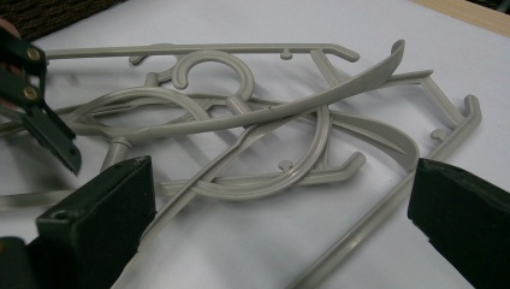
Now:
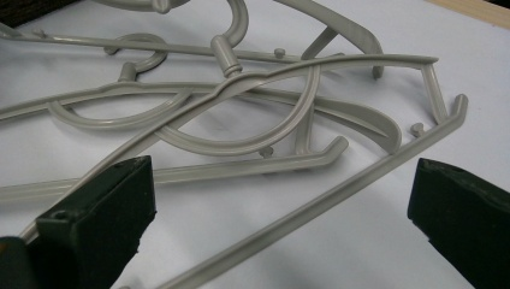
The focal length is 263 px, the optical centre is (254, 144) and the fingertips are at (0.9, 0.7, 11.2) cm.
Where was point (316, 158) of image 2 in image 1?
[335, 173]
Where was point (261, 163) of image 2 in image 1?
[281, 177]
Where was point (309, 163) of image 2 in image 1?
[327, 178]
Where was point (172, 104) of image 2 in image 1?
[194, 114]
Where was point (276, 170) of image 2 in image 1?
[295, 184]
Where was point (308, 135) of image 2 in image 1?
[327, 149]
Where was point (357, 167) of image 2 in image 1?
[377, 184]
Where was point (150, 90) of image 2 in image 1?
[173, 101]
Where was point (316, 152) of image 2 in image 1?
[335, 167]
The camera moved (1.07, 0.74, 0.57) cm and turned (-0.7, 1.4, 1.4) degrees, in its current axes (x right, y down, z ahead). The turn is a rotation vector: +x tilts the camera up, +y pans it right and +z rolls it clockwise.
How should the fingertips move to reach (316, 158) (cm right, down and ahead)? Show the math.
Match in image 1: (335, 173)
Lens distortion: small
Without the rotation = (335, 173) rotated by (0.7, -1.4, -1.4) degrees = (329, 168)
Parallax in x = 329 - 316 = 13 px
Pixels from centre = 329 - 254 = 75 px
Depth = (focal length * move right - pixels from centre * move ahead) / parallax = (263 * 1.07 - 75 * 0.57) / 13 = (281.41 - 42.75) / 13 = 238.66 / 13 = 18.4 cm
Right of the camera = (x - centre x) * depth / focal length = (316 - 254) * 18.4 / 263 = 4.3 cm
Down from the camera = (y - centre y) * depth / focal length = (158 - 144) * 18.4 / 263 = 1.0 cm
Offset = (right, down, depth) - fingertips = (4.3, 1.0, 18.4) - (0.9, 0.7, 11.2) = (3.4, 0.3, 7.2) cm
Is that point where the fingertips would close? no
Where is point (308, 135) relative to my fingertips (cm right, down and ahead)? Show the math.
Match in image 1: (327, 149)
Lens distortion: small
Without the rotation = (327, 149) rotated by (0.7, -1.4, -1.4) degrees = (320, 144)
Parallax in x = 320 - 308 = 12 px
Pixels from centre = 320 - 254 = 66 px
Depth = (focal length * move right - pixels from centre * move ahead) / parallax = (263 * 1.07 - 66 * 0.57) / 12 = (281.41 - 37.62) / 12 = 243.79 / 12 = 20.3 cm
Right of the camera = (x - centre x) * depth / focal length = (308 - 254) * 20.3 / 263 = 4.2 cm
Down from the camera = (y - centre y) * depth / focal length = (135 - 144) * 20.3 / 263 = -0.7 cm
Offset = (right, down, depth) - fingertips = (4.2, -0.7, 20.3) - (0.9, 0.7, 11.2) = (3.3, -1.4, 9.1) cm
Is that point where the fingertips would close? no
